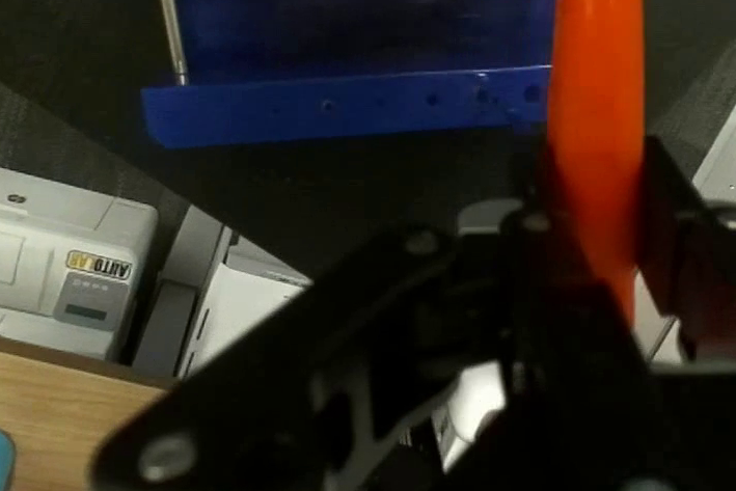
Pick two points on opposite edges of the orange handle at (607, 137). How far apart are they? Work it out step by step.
Physical size ≈ 2.0 cm
Opposite edges: (545, 135), (643, 139)
Size in pixels = √((643 - 545)² + (139 - 135)²) = 98 px
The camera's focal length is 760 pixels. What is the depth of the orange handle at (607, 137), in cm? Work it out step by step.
Distance from the camera = focal length · physical size / size in pixels = 760 · 2.0 / 98 = 15.5 cm
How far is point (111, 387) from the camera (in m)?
0.606
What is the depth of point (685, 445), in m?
0.081
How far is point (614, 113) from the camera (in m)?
0.149
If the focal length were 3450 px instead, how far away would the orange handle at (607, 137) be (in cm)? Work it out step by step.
Distance from the camera = focal length · physical size / size in pixels = 3450 · 2.0 / 98 = 70.4 cm
